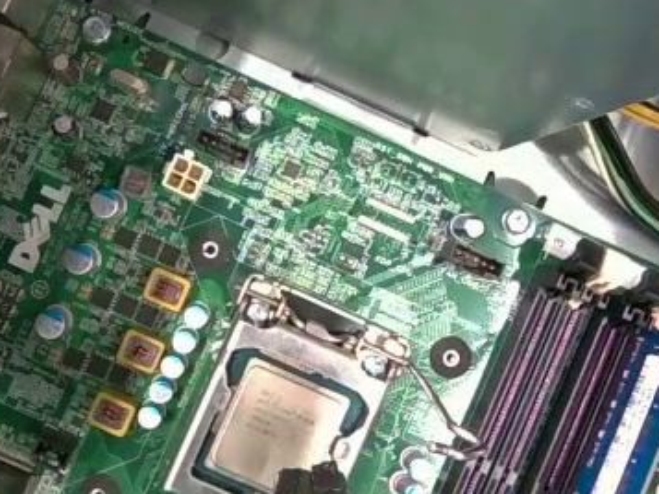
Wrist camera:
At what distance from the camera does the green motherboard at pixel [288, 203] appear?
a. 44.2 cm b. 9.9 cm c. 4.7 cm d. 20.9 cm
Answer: d
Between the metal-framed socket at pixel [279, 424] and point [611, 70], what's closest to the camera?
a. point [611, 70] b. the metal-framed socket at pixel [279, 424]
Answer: a
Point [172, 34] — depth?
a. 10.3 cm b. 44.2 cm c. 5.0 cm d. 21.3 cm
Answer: d
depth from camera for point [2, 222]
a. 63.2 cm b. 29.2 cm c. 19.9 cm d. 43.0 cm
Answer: c
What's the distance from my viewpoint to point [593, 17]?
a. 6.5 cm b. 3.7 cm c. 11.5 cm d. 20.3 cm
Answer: c
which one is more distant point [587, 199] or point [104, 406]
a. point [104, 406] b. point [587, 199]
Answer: b
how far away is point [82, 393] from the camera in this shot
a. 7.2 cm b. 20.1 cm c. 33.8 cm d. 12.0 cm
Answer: b
